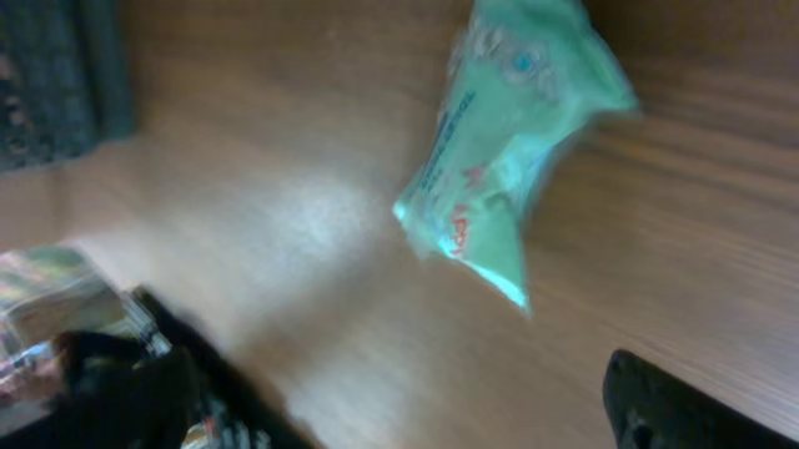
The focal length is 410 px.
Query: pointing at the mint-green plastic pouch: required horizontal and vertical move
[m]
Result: right 0.045 m, up 0.060 m
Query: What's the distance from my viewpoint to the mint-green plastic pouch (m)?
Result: 0.128 m
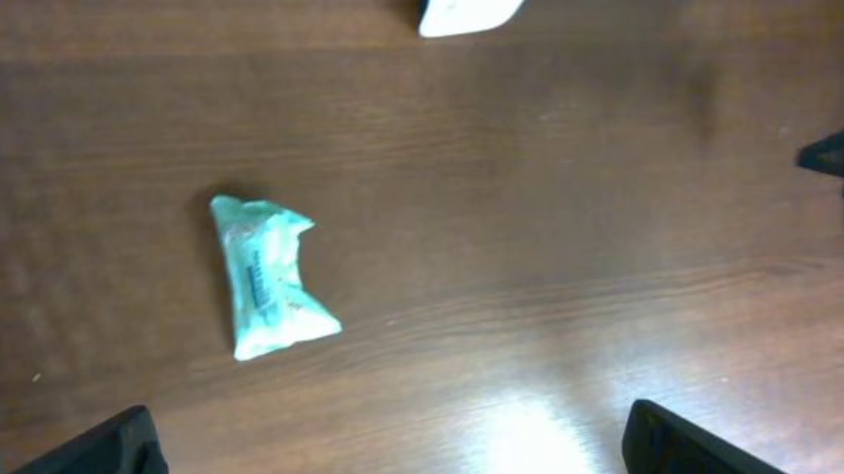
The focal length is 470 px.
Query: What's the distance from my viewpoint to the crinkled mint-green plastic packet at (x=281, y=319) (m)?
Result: 0.352 m
